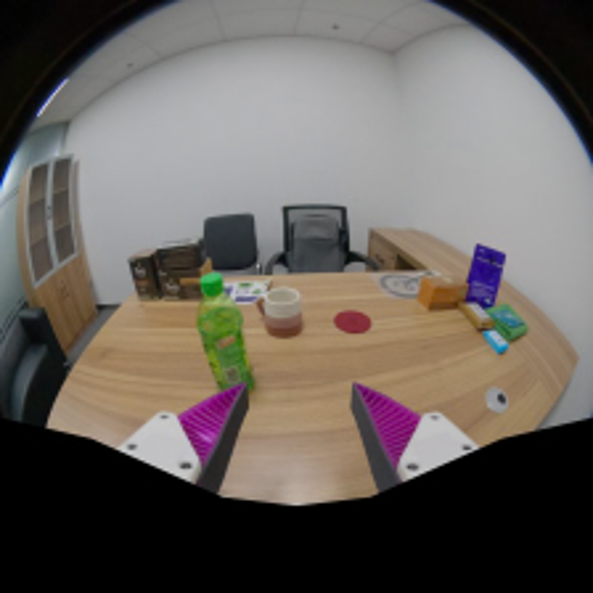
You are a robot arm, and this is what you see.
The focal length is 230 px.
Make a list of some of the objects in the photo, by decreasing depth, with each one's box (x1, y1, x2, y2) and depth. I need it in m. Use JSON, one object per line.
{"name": "black office chair", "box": [204, 214, 262, 275], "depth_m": 1.539}
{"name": "wooden cabinet", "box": [368, 228, 426, 270], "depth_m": 1.310}
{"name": "black office chair", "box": [265, 204, 379, 275], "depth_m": 1.302}
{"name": "dark brown box", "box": [159, 259, 212, 299], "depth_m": 0.602}
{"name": "dark brown box", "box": [127, 249, 161, 299], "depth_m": 0.574}
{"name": "dark brown box", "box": [156, 238, 206, 273], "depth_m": 0.561}
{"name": "orange box", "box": [418, 275, 469, 310], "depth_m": 0.532}
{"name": "red round coaster", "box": [334, 310, 371, 334], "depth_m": 0.530}
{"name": "purple pouch", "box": [466, 244, 506, 307], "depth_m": 0.519}
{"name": "white and brown mug", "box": [257, 286, 302, 339], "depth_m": 0.457}
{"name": "green plastic bottle", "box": [196, 273, 254, 392], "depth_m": 0.272}

